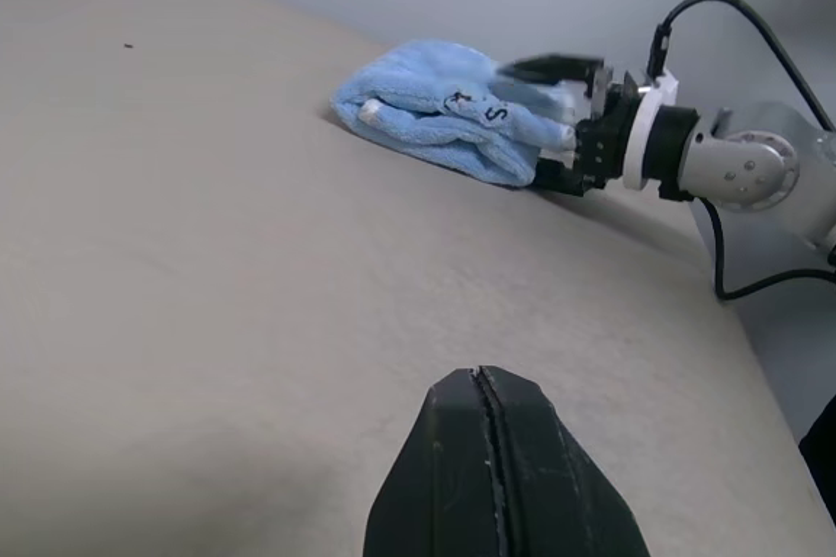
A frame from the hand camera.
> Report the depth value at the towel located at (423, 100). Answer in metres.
~0.389 metres
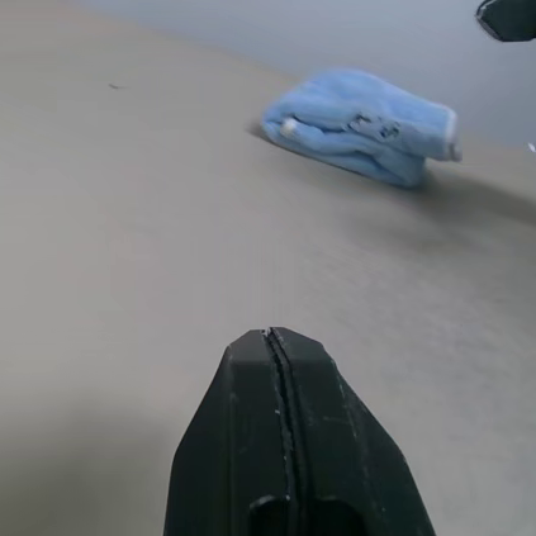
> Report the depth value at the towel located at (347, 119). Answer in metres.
~0.421 metres
